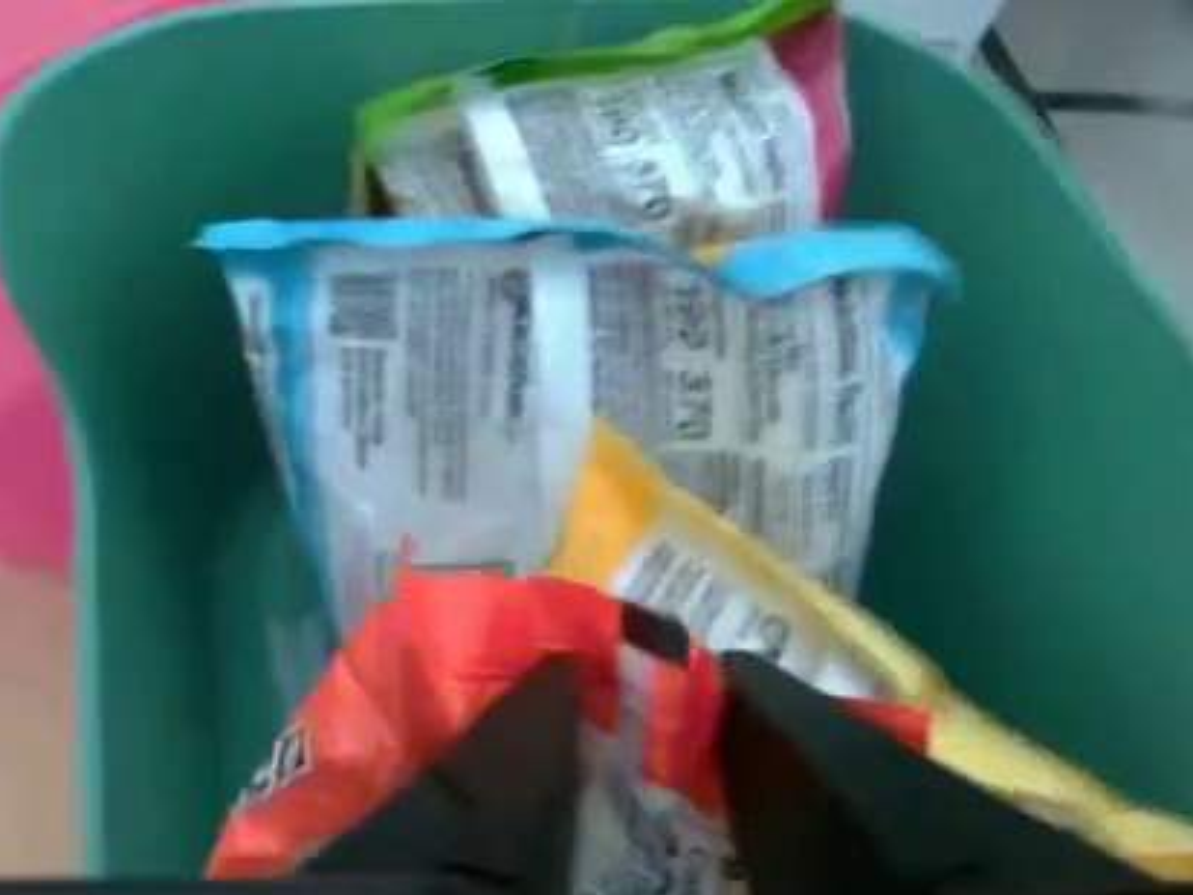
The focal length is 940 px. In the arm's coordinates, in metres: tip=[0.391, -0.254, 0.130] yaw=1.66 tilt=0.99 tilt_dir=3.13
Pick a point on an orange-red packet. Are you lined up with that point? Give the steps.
Orange-red packet: at (421, 711)
Spot straight below the gripper: (646, 682)
Error right in the image ≈ -0.026 m
Error up in the image ≈ -0.007 m
Image right, in the arm's axes = (cos(yaw), sin(yaw)) = (cos(1.66), sin(1.66)) = (-0.089, 0.996)
Image up, in the arm's axes = (-sin(yaw), cos(yaw)) = (-0.996, -0.089)
Move = error right × image right + error up × image up = -0.026 × (-0.089, 0.996) + (-0.007) × (-0.996, -0.089) = (0.009, -0.025) m
Goal = tip + move = (0.391, -0.254) + (0.009, -0.025) = (0.400, -0.279) m
Length of the move = √(0.009² + (-0.025)²) = 0.027 m
Lined up (within 0.02 m)? 0.027 ≥ 0.02, so no
